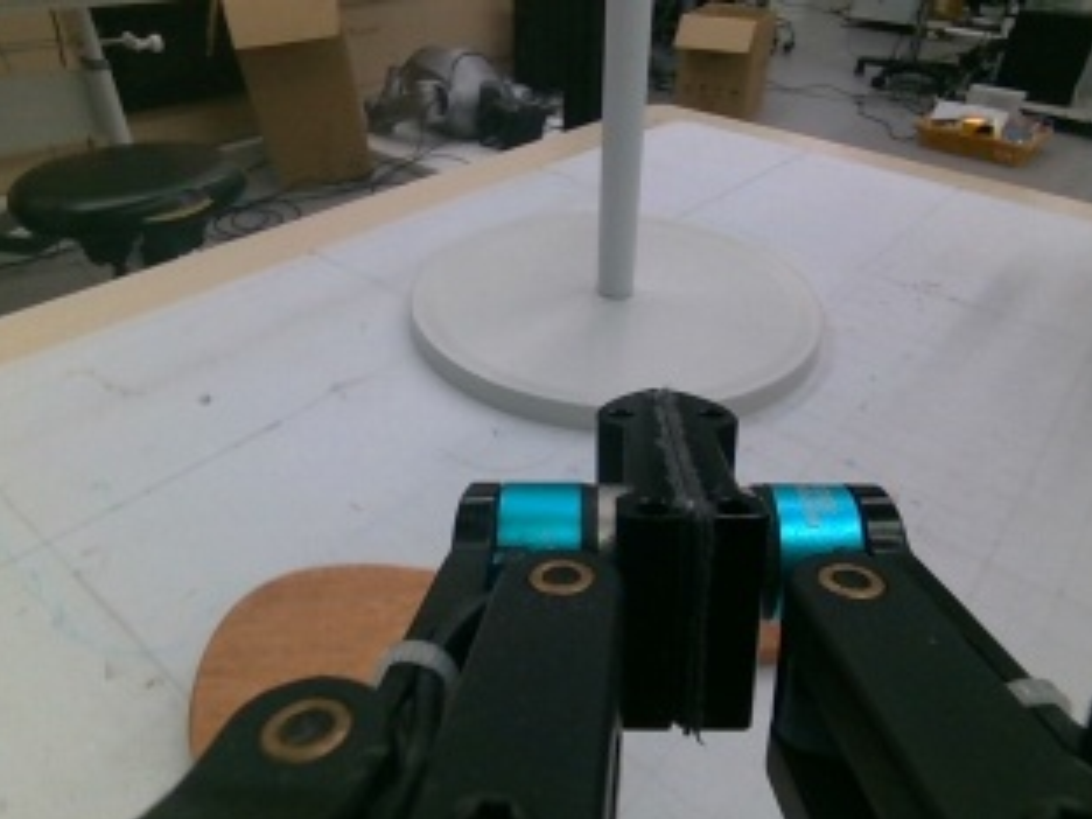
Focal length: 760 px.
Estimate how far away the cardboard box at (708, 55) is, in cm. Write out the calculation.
Real size ≈ 33.2 cm
Endpoints: (678, 50), (764, 65)
Size in the image = √((764 − 678)² + (65 − 50)²) = 87 px
Distance = focal length × real size / size in the image = 760 × 33.2 / 87 = 290.0 cm
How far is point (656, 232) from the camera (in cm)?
45.5
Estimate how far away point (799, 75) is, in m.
3.621
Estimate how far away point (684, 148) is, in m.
0.628
